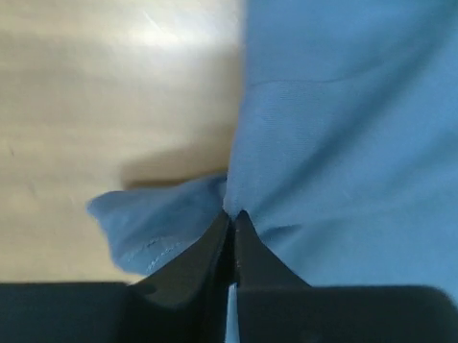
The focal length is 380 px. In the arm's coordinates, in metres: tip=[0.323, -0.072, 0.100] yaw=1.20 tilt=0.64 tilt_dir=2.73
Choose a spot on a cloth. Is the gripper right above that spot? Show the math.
Cloth: pixel (392, 155)
Going straight down, the gripper lands at: (235, 164)
Gap right in the image ≈ 0.088 m
Gap up in the image ≈ 0.010 m
Image right, in the arm's axes = (cos(yaw), sin(yaw)) = (cos(1.20), sin(1.20)) = (0.362, 0.932)
Image up, in the arm's axes = (-sin(yaw), cos(yaw)) = (-0.932, 0.362)
Move = gap right × image right + gap up × image up = 0.088 × (0.362, 0.932) + 0.010 × (-0.932, 0.362) = (0.023, 0.086) m
Goal = tip + move = (0.323, -0.072) + (0.023, 0.086) = (0.346, 0.014) m
Length of the move = √(0.023² + 0.086²) = 0.089 m
Lined up (within 0.02 m)? 0.089 ≥ 0.02, so no
